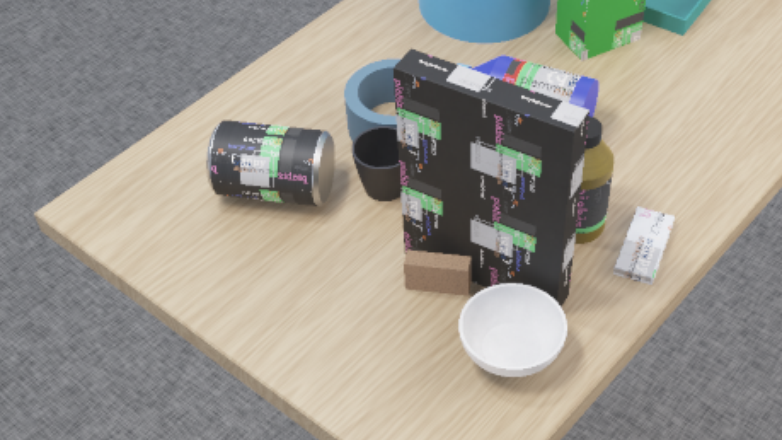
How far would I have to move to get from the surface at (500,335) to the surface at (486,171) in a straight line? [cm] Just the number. 16
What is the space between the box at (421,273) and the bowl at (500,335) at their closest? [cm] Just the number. 3
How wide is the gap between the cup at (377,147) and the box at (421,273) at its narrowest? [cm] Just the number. 9
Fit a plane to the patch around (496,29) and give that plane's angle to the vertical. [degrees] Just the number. 0
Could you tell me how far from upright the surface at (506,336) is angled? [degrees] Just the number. 90
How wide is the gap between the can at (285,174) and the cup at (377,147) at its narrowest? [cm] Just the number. 2
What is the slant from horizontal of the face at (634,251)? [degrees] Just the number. 0
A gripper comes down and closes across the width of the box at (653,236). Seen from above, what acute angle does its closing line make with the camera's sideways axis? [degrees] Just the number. 26
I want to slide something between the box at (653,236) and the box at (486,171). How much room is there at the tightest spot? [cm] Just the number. 5
